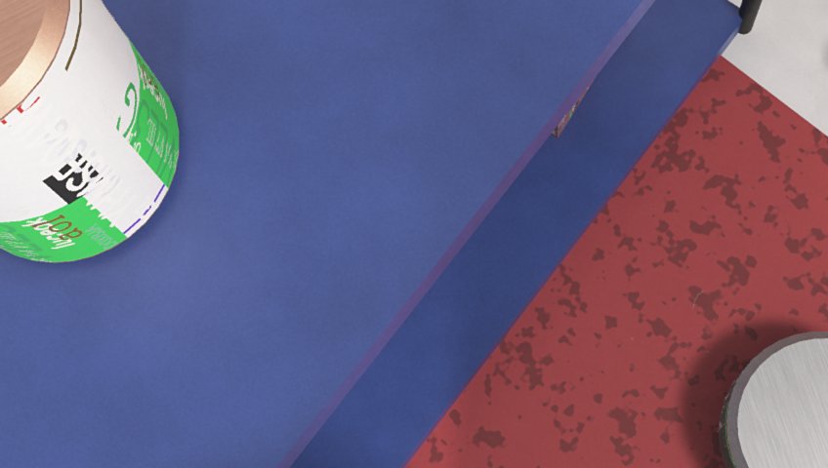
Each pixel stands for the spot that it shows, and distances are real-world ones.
As the crow flies, pixel column 678, row 66 to pixel column 388, row 106 is 25 centimetres.
The image puts pixel column 146, row 156 at a depth of 39 centimetres.
The distance of pixel column 146, row 156 from pixel column 681, row 15 is about 33 centimetres.
As far as I can tell, pixel column 388, row 106 is 42 centimetres from the camera.
As far as I can tell, pixel column 461, row 274 is 60 centimetres from the camera.
